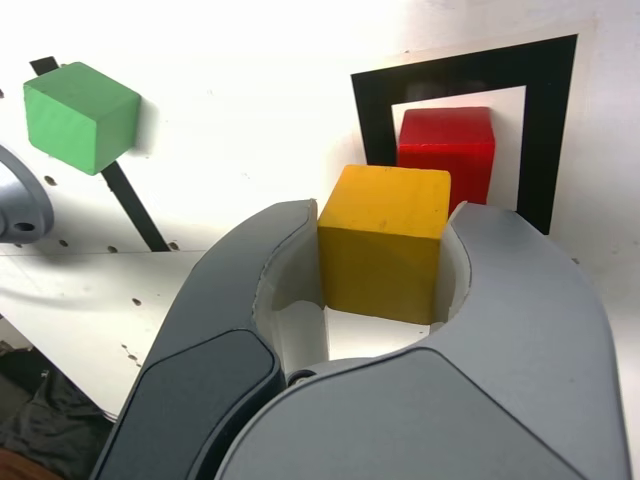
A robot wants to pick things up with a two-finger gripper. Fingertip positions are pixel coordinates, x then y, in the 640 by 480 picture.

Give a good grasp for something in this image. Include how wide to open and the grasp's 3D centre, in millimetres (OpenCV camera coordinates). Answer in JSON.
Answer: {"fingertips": [[64, 40], [115, 168]], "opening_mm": 77, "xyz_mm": [-134, -77, 231]}

